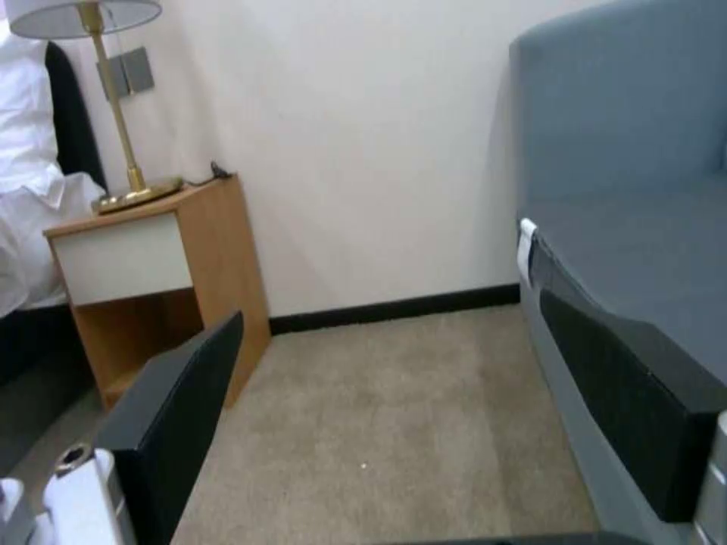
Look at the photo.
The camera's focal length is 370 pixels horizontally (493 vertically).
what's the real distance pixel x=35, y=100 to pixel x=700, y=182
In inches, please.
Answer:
65.2 inches.
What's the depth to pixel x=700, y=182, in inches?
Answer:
27.7 inches.
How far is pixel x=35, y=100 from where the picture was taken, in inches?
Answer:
42.3 inches.
